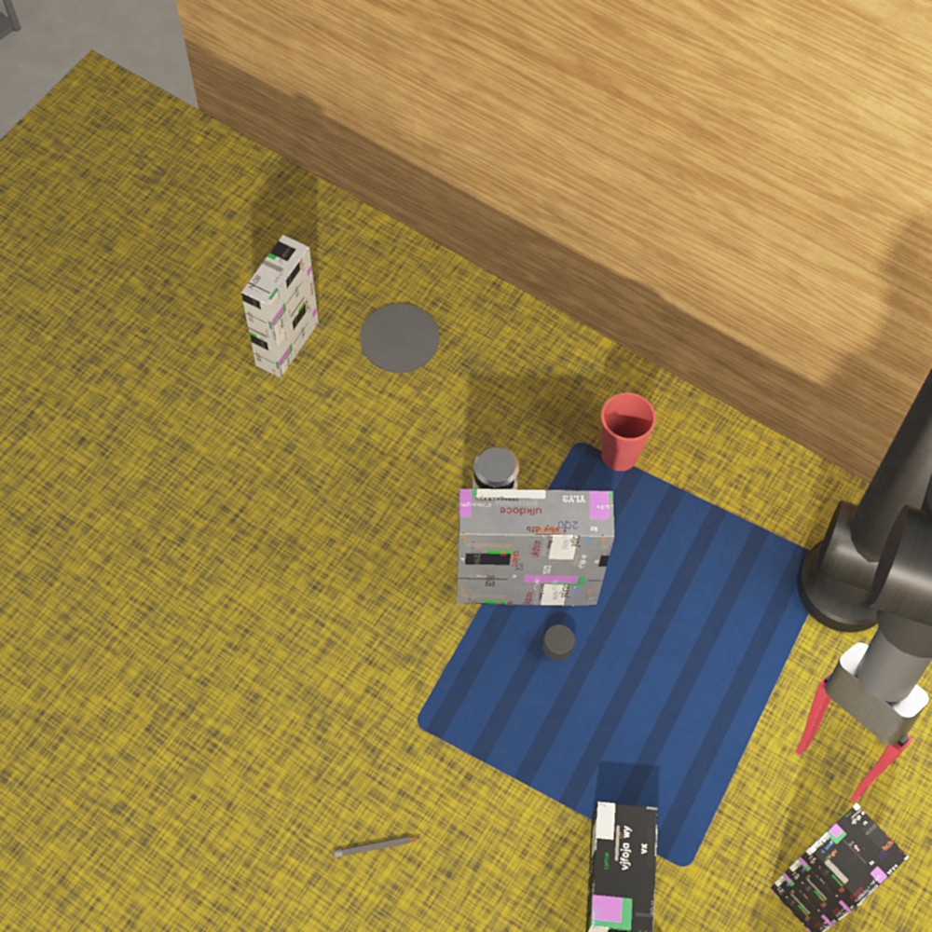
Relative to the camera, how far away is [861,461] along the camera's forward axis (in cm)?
226.8

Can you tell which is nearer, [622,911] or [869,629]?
[622,911]

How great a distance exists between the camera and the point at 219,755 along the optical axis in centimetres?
175.4

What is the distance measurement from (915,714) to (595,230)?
104.3 centimetres

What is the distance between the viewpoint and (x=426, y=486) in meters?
1.913

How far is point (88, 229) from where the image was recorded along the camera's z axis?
207.7 centimetres

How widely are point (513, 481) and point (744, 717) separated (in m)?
0.387

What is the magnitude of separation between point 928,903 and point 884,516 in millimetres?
440

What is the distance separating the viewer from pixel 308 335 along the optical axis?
2005mm

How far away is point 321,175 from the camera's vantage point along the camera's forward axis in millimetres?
2531

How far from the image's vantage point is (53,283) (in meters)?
2.037

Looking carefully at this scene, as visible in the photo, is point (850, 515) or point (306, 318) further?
point (306, 318)

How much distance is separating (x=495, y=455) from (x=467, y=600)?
184mm

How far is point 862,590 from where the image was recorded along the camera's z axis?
1.776 meters

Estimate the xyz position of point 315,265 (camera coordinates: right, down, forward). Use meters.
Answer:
(-0.203, -0.271, 2.058)

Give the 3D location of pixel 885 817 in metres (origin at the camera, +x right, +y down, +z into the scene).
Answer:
(0.479, 0.401, 1.737)

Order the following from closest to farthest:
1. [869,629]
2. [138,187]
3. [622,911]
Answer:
[622,911]
[869,629]
[138,187]

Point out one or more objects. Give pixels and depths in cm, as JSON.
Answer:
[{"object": "box", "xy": [839, 870], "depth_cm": 151.1}]
